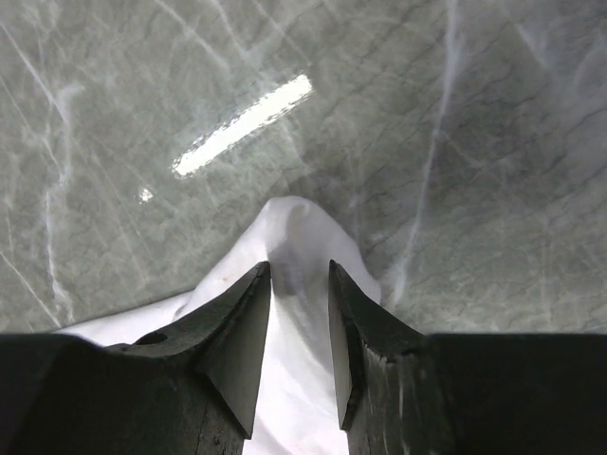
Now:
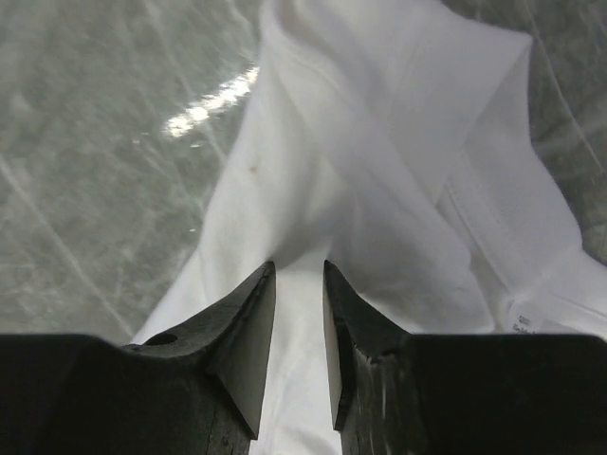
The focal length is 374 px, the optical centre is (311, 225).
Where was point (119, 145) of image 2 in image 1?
out of view
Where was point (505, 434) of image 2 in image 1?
on the gripper
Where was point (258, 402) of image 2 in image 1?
on the gripper
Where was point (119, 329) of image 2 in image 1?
[22, 286]
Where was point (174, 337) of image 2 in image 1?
on the gripper
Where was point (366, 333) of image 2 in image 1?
on the gripper
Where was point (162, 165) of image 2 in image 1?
[10, 108]
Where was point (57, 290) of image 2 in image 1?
out of view
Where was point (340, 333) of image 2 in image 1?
on the gripper
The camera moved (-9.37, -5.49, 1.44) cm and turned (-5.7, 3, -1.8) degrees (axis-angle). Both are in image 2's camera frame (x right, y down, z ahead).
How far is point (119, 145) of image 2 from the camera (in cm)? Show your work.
In image 1: out of view, so can't triangulate
Depth by eye ~ 15.2 cm
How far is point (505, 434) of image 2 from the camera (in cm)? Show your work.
In image 1: it moves with the camera, so can't triangulate
Depth by eye ~ 2.9 cm
